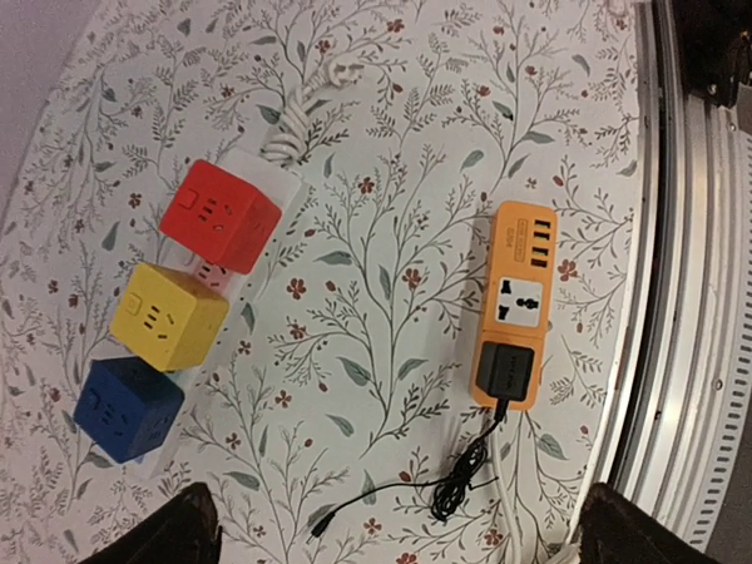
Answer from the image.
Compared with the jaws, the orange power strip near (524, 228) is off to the right.
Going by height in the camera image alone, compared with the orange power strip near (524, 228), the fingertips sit lower.
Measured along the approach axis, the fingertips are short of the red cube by 201 millimetres.
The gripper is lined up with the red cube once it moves 121 millimetres to the left and 22 millimetres up.
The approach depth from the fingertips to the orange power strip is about 246 millimetres.
